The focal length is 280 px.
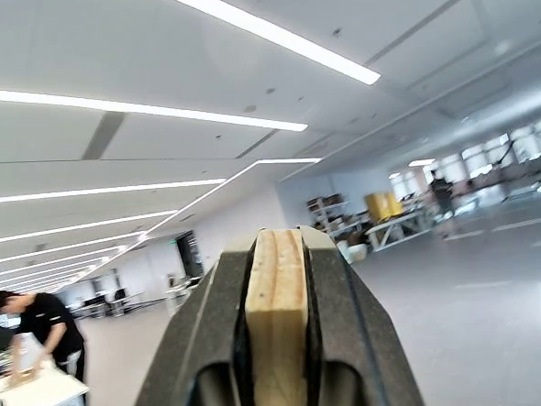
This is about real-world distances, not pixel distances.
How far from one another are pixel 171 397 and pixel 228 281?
0.026 meters

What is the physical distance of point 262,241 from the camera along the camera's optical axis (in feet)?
0.268

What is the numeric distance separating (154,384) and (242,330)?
1.9 centimetres

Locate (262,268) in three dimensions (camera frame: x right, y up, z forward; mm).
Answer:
(-2, -17, 70)

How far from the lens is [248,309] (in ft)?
0.198

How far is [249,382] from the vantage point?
0.059 metres

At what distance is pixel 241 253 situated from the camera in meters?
0.077

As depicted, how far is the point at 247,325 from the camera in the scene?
0.060 m

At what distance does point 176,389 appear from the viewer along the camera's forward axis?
0.164 feet

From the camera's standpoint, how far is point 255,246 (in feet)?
0.262

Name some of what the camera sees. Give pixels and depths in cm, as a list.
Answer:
- wood strip [277, 345]: 5.9 cm

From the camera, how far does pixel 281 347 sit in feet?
0.195

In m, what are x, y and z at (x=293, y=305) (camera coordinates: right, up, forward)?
(0.005, -0.022, 0.059)
